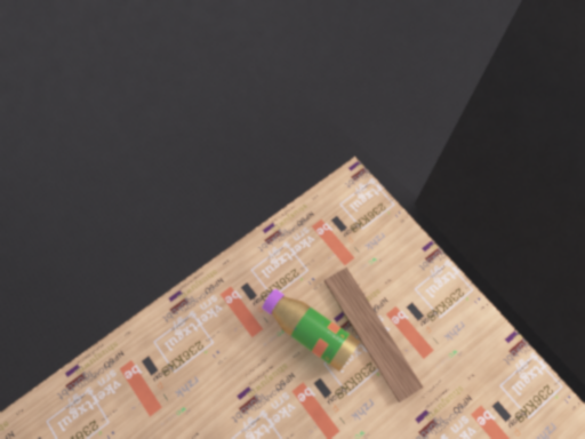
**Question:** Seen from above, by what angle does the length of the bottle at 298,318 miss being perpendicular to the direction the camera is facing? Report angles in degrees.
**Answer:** 36

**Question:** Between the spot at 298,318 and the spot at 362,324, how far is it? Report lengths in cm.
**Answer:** 8.8

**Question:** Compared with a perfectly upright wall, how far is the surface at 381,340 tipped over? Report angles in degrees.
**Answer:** 90

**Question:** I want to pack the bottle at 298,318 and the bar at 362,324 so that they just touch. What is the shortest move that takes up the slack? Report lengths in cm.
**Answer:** 0.8

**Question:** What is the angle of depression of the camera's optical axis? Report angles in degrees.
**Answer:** 69

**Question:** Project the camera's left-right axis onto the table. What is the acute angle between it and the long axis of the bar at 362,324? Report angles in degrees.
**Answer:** 60

